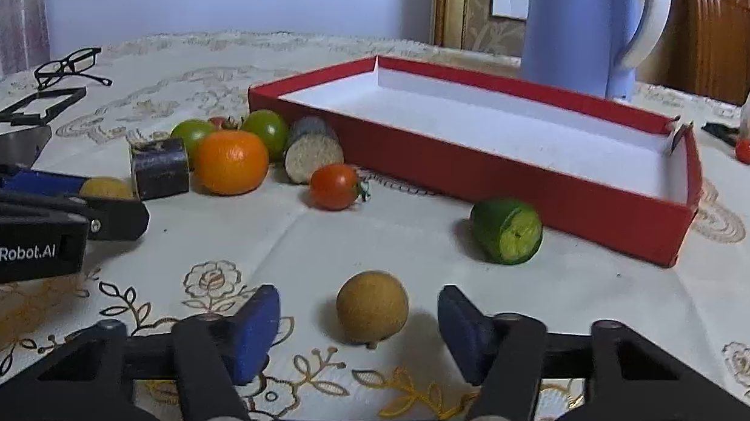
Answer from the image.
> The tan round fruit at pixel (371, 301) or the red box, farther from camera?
the red box
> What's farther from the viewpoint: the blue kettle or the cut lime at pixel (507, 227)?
the blue kettle
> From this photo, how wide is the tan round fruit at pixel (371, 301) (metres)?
~0.026 meters
